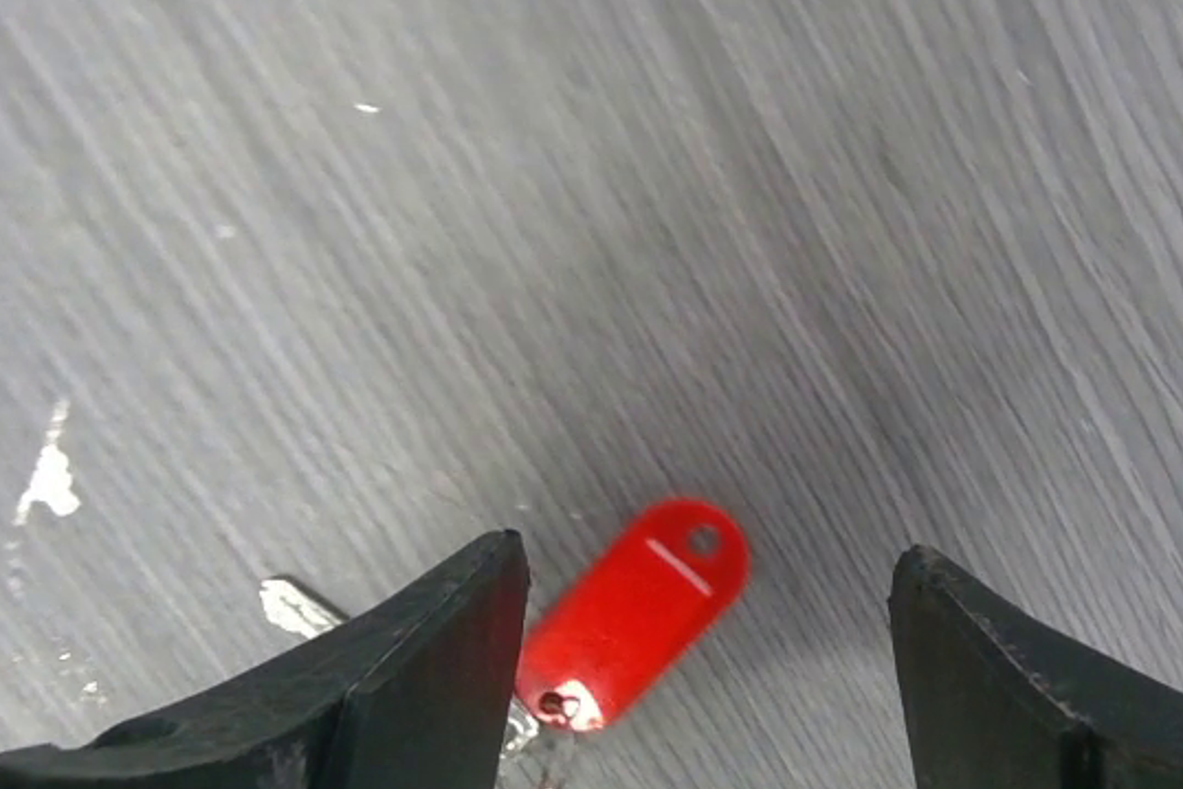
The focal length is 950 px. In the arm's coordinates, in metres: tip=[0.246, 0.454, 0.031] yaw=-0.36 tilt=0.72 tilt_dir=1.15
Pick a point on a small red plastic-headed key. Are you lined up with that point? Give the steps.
Small red plastic-headed key: pixel (638, 612)
Where the gripper would land if lowered straight down: (701, 540)
Offset right in the image ≈ -0.012 m
Offset up in the image ≈ -0.012 m
Image right, in the arm's axes = (cos(yaw), sin(yaw)) = (cos(-0.36), sin(-0.36)) = (0.936, -0.352)
Image up, in the arm's axes = (-sin(yaw), cos(yaw)) = (0.352, 0.936)
Move = offset right × image right + offset up × image up = -0.012 × (0.936, -0.352) + (-0.012) × (0.352, 0.936) = (-0.015, -0.007) m
Target = tip + move = (0.246, 0.454) + (-0.015, -0.007) = (0.231, 0.447) m
Length of the move = √((-0.015)² + (-0.007)²) = 0.017 m
Lined up (within 0.02 m)? 0.017 < 0.02, so yes
